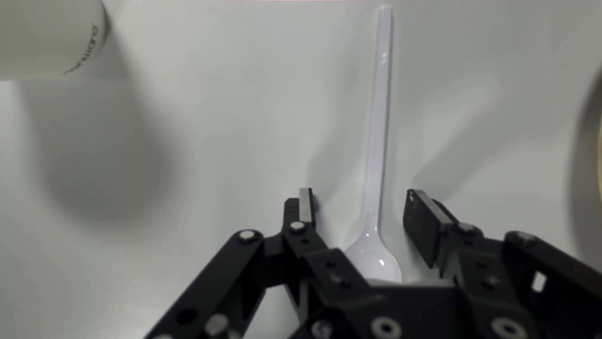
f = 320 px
The camera sees the pale paper cup near (47,37) at a depth of 0.120 m.
From where the picture was taken, the white plastic spoon near (377,132) is about 0.157 m away.
Between the spot at pixel (457,153) and the spot at pixel (145,310), the one closer to the camera is the spot at pixel (457,153).
